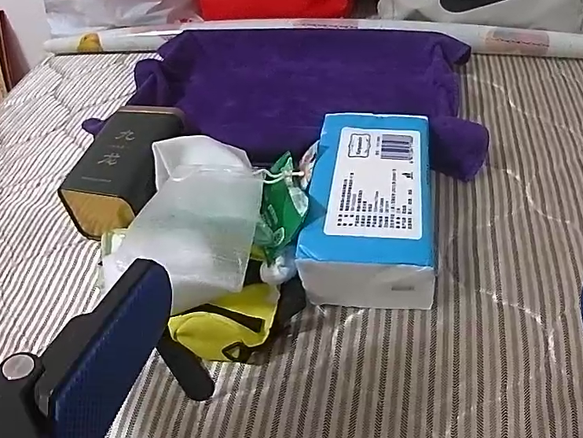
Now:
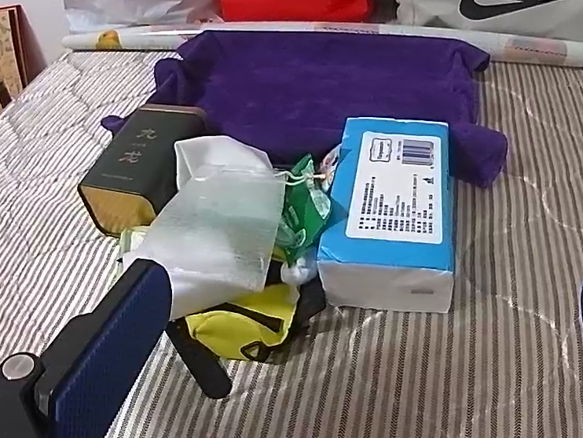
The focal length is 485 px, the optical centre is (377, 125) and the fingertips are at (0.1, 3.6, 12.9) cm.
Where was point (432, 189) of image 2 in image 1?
[411, 184]
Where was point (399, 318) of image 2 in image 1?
[381, 315]
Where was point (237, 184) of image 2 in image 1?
[215, 183]
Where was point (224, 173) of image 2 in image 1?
[201, 173]
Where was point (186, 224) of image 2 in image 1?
[164, 225]
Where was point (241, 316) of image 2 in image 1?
[221, 317]
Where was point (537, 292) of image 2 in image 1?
[522, 286]
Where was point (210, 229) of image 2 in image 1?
[188, 230]
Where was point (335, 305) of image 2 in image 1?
[316, 304]
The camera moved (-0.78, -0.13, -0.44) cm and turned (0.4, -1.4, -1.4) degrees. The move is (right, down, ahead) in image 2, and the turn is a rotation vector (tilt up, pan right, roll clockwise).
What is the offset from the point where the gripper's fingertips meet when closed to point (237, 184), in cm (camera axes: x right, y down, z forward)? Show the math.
Same point in image 1: (215, 183)
Lens distortion: too large to triangulate
Estimated depth ≈ 34.7 cm
Right of the camera ≈ -10.4 cm
Down from the camera ≈ 4.3 cm
Offset = (right, down, depth) - fingertips = (-10.4, 4.3, 34.7) - (0.1, 3.6, 12.9) = (-10.5, 0.7, 21.8) cm
Is that point where the fingertips would close? no
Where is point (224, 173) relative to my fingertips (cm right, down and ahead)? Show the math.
Same point in image 1: (201, 173)
Lens distortion: too large to triangulate
Estimated depth ≈ 35.5 cm
Right of the camera ≈ -11.7 cm
Down from the camera ≈ 3.6 cm
Offset = (right, down, depth) - fingertips = (-11.7, 3.6, 35.5) - (0.1, 3.6, 12.9) = (-11.8, 0.0, 22.6) cm
Is that point where the fingertips would close? no
